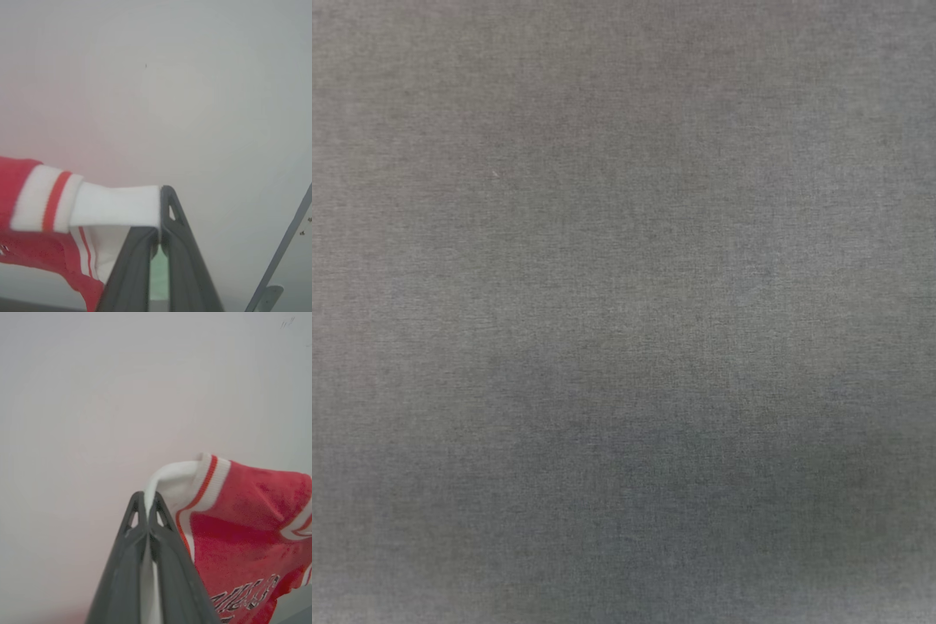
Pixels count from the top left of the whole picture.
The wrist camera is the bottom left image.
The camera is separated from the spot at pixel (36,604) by 284 mm.
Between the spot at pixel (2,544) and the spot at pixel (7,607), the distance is 90 mm.
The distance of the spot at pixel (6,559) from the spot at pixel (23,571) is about 27 mm.
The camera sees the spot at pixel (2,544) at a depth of 246 mm.
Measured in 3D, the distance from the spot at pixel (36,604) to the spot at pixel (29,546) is 90 mm.
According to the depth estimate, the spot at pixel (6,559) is 252 mm from the camera.
